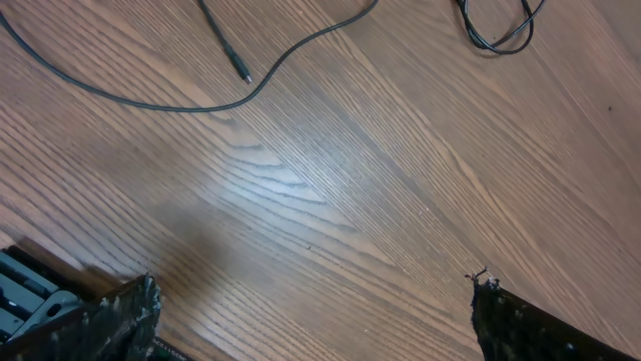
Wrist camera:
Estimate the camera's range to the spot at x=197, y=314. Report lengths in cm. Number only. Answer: 31.8
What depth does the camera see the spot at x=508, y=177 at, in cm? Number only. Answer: 45.0
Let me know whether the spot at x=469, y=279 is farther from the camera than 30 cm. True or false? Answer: True
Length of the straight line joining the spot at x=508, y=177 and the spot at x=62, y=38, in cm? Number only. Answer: 52.9
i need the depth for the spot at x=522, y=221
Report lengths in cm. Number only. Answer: 45.8
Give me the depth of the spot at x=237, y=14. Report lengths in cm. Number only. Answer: 33.3
